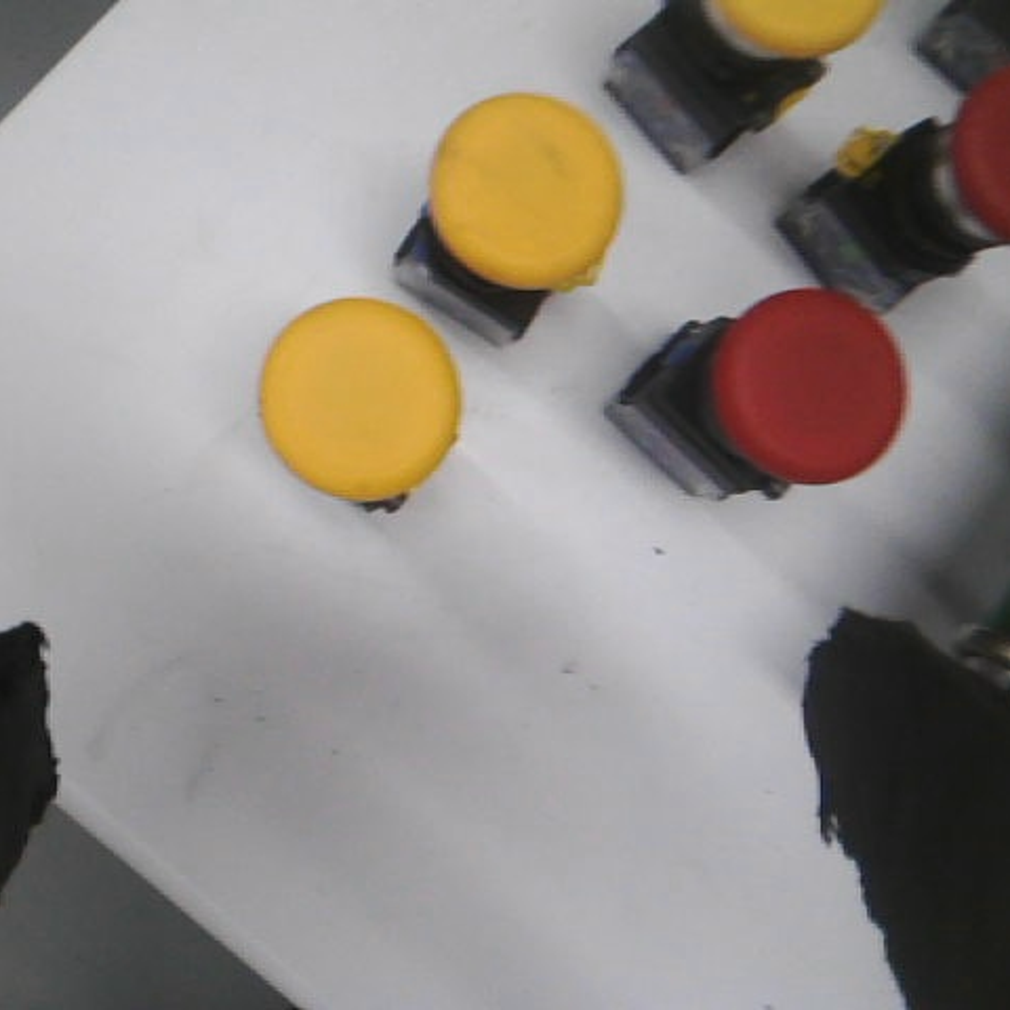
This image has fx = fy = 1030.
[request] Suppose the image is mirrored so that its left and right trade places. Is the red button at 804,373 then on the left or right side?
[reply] left
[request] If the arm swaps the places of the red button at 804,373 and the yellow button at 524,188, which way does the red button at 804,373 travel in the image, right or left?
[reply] left
